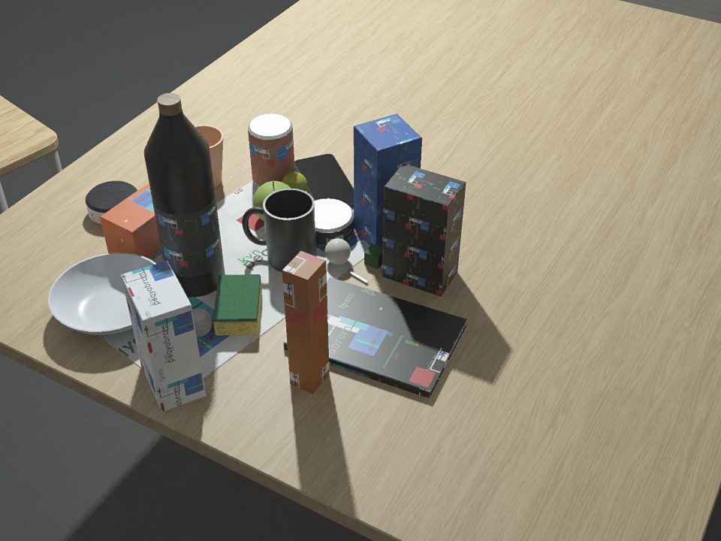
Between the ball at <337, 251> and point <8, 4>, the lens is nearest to the ball at <337, 251>.
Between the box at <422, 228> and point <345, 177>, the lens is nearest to the box at <422, 228>.
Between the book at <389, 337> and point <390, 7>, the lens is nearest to the book at <389, 337>.
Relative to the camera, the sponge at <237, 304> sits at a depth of 1.33 m.
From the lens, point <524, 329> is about 1.34 m away.
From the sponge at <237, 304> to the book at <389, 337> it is 0.22 m.
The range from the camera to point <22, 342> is 1.32 m.
